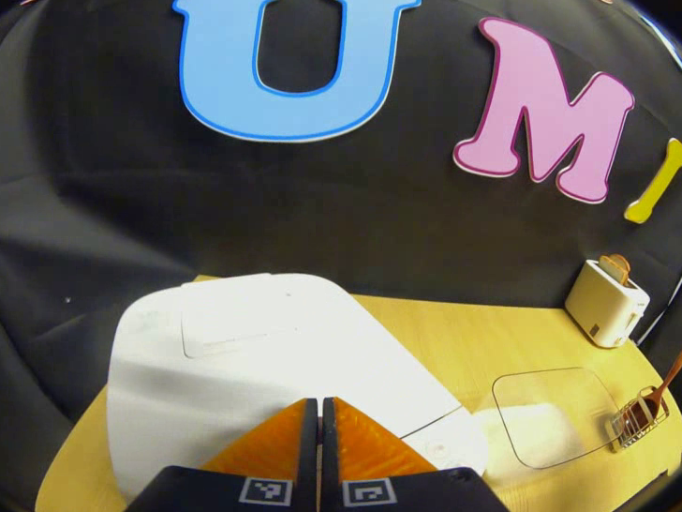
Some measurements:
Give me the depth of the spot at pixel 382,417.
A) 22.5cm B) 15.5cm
B)
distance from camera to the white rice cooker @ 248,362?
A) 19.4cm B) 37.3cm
A)
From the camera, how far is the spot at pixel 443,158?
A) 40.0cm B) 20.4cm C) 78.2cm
A)
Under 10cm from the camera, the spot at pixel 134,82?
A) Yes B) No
B)
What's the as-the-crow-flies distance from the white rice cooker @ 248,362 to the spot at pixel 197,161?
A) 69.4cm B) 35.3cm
B)
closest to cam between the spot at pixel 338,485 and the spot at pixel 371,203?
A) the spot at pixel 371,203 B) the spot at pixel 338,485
B)
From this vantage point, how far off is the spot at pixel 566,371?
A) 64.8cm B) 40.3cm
B)
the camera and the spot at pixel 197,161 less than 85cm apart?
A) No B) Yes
B)
